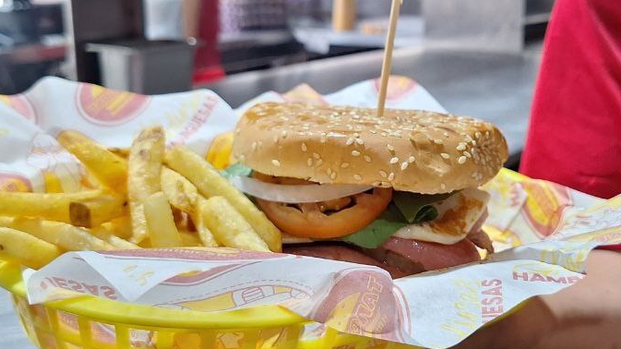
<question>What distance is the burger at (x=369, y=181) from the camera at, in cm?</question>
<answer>52 cm</answer>
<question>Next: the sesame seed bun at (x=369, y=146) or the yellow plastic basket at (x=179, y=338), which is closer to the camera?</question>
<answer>The yellow plastic basket</answer>
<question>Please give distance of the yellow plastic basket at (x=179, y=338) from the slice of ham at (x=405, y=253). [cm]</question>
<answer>13 cm</answer>
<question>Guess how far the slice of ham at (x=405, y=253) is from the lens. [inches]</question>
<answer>21 in</answer>
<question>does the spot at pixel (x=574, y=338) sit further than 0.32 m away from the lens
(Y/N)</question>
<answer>Y</answer>
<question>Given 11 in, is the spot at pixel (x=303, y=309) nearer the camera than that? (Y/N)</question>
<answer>N</answer>
